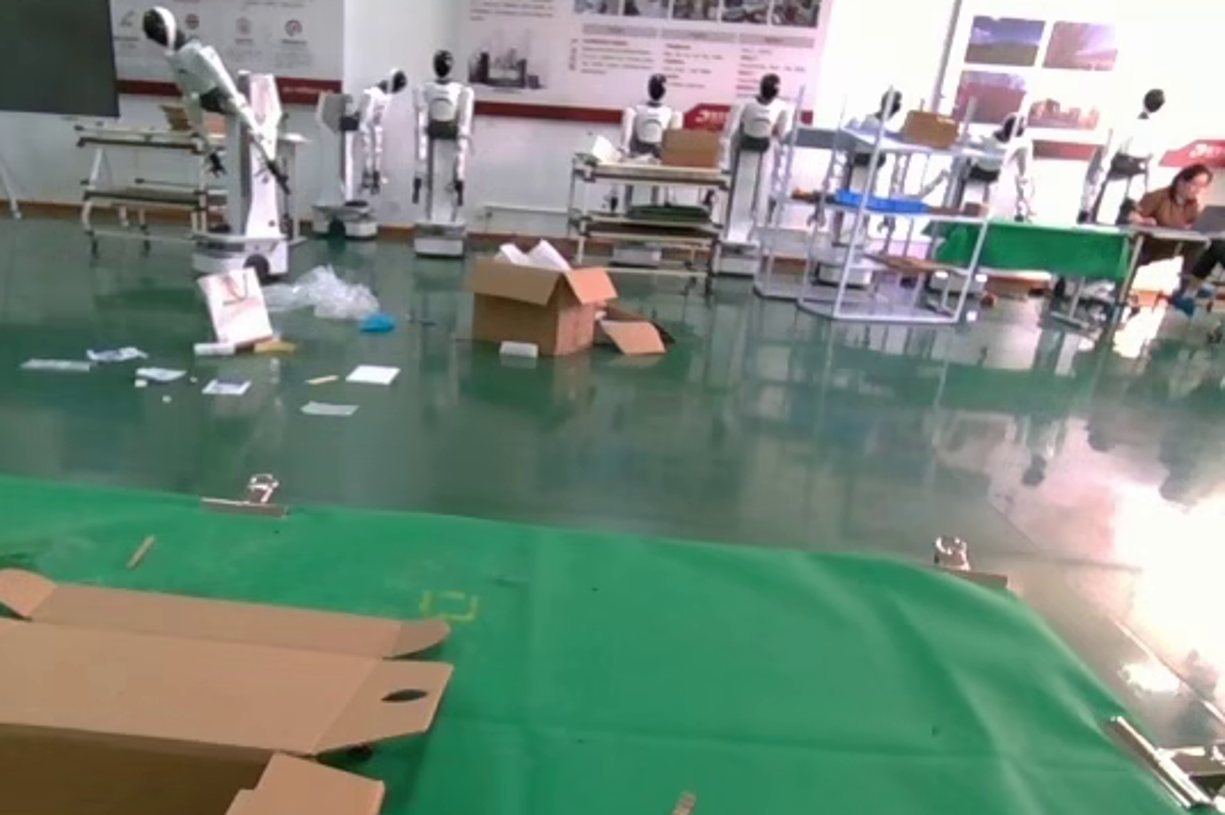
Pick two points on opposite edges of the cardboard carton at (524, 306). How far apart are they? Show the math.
Physical span ≈ 56.7 cm
Endpoints: (475, 302), (593, 313)
Apparent span = sqrt((593 - 475)^2 + (313 - 302)^2) = 119 px
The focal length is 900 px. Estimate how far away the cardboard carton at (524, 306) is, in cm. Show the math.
Depth = focal length * physical span / apparent span = 900 * 56.7 / 119 = 428.8 cm
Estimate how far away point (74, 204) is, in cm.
624.2
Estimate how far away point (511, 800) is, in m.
0.452
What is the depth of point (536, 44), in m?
5.977
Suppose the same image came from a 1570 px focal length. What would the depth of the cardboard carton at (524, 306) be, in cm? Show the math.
Depth = focal length * physical span / apparent span = 1570 * 56.7 / 119 = 748.1 cm
